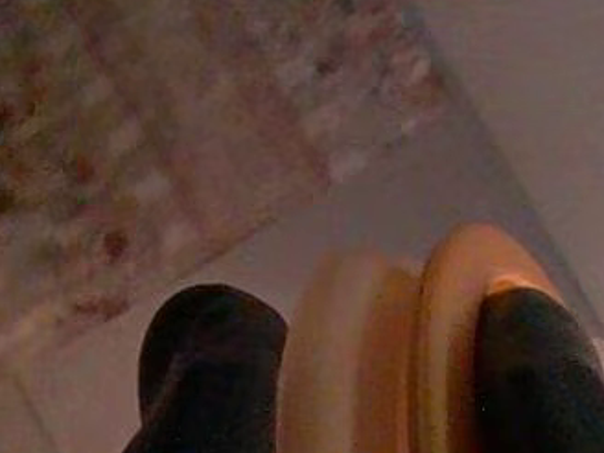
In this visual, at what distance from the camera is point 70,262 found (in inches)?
27.98

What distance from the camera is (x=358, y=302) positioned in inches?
3.21

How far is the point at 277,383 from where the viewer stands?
0.074m

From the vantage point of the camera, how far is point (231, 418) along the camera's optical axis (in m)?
0.066

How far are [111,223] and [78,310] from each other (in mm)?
88

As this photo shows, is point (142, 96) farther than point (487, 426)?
Yes

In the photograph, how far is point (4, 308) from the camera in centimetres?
70.4

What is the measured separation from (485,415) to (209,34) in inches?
27.67

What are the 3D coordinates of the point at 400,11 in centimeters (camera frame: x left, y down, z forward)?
(-9.6, -20.6, 73.7)

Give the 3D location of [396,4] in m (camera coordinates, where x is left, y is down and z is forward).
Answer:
(-0.093, -0.214, 0.738)

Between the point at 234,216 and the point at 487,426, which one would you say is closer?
the point at 487,426

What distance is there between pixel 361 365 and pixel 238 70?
0.681 meters

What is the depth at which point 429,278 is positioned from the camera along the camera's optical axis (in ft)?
0.283

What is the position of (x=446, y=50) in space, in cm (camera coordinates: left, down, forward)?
(-13.7, -16.4, 71.0)

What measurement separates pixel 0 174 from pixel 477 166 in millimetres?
456

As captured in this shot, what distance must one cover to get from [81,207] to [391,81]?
320mm

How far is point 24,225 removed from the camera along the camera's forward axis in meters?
0.712

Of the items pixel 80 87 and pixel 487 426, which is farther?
pixel 80 87

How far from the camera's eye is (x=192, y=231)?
2.357 feet

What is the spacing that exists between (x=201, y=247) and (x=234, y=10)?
0.232m

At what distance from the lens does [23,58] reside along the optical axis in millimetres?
729
